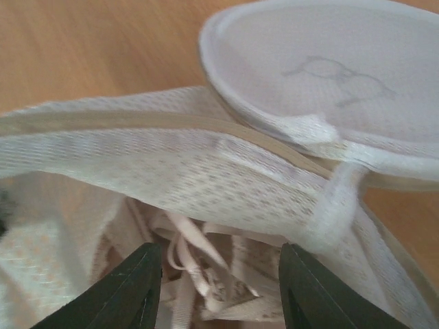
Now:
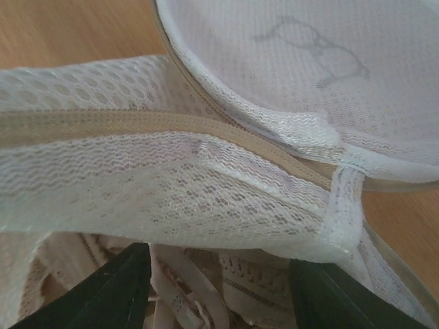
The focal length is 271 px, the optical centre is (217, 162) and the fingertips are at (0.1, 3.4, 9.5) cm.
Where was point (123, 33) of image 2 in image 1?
[171, 70]
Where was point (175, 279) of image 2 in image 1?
[198, 256]
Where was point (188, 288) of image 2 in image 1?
[206, 263]
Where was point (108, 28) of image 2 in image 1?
[159, 67]
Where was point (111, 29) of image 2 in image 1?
[162, 68]
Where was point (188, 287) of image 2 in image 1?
[207, 262]
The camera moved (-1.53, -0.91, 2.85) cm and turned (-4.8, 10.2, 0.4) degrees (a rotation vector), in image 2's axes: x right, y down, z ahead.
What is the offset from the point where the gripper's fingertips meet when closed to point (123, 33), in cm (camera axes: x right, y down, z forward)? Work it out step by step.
Match in image 1: (171, 70)
Lens distortion: small
Corrected for the turn = (171, 70) rotated by (4.8, -10.2, -0.4) degrees = (116, 39)
Shift in x = 116 - 123 = -7 px, too small to triangulate
Estimated depth ≈ 17.7 cm
Right of the camera ≈ -6.2 cm
Down from the camera ≈ -8.6 cm
Offset = (right, down, depth) - fingertips = (-6.2, -8.6, 17.7) - (0.1, 3.4, 9.5) = (-6.3, -12.0, 8.2) cm
Between the fingers? no
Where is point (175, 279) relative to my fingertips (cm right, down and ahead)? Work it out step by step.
Match in image 1: (198, 256)
Lens distortion: small
Corrected for the turn = (198, 256) rotated by (4.8, -10.2, -0.4) degrees = (150, 234)
Shift in y = 234 - 279 = -45 px
Pixels from centre = 234 - 162 = 72 px
Depth = (focal length × move down - pixels from centre × move ahead) / shift = (271 × (-0.91) - 72 × 2.85) / (-45) = (-246.61 - 205.2) / (-45) = -451.81 / (-45) = 10.0 cm
Right of the camera = (x - centre x) × depth / focal length = (175 - 217) × 10.0 / 271 = -1.5 cm
Down from the camera = (y - centre y) × depth / focal length = (279 - 162) × 10.0 / 271 = 4.3 cm
Offset = (right, down, depth) - fingertips = (-1.5, 4.3, 10.0) - (0.1, 3.4, 9.5) = (-1.6, 0.9, 0.5) cm
Between the fingers? maybe
